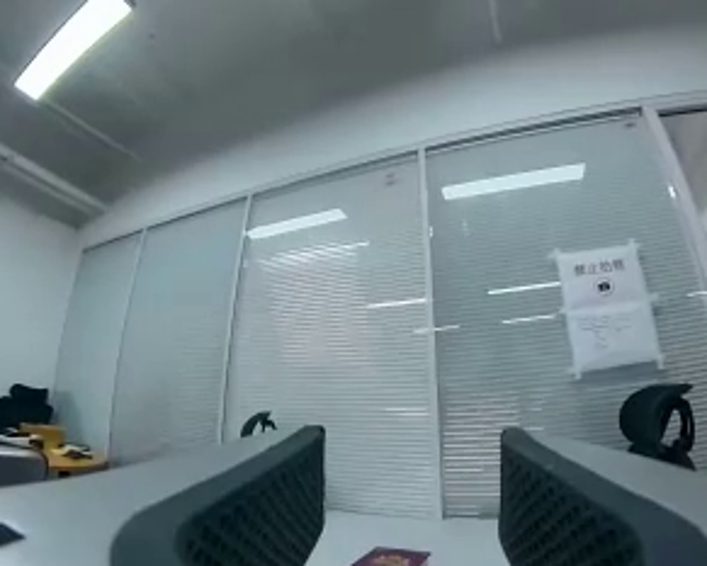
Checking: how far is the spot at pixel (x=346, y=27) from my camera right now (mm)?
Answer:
2311mm
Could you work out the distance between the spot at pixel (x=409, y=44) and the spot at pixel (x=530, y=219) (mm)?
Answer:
1439mm
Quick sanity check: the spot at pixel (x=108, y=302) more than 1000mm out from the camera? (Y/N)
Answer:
Y
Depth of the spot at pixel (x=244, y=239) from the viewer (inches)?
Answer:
82.8in
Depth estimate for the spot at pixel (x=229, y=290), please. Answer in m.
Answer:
2.031m
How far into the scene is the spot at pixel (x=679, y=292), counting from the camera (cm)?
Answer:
102.2cm
